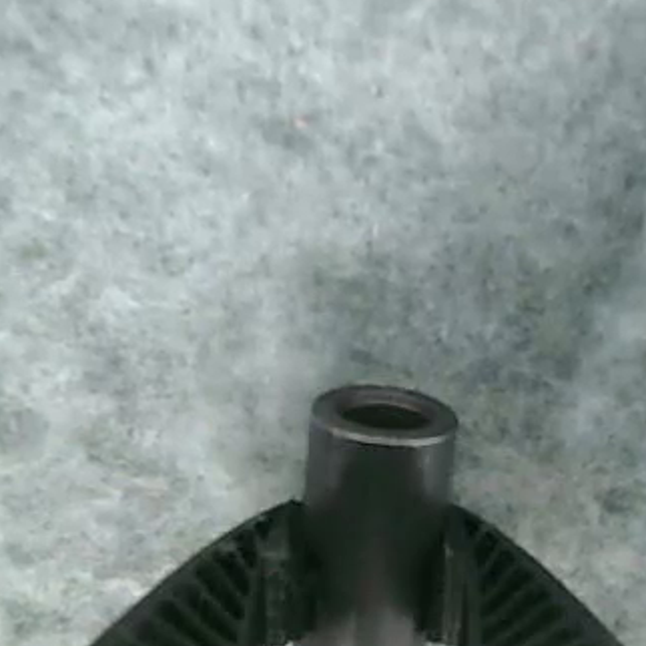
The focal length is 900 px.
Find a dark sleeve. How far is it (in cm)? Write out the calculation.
Pixel: (376, 460)
Edges: (307, 528), (441, 541)
Apparent size = sqrt((441 - 307)**2 + (541 - 528)**2) = 135 px
True size ~ 1.7 cm
Depth = focal length * true size / apparent size = 900 * 1.7 / 135 = 11.3 cm
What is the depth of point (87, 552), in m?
0.132
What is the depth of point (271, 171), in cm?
11.7
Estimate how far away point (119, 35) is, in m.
0.112
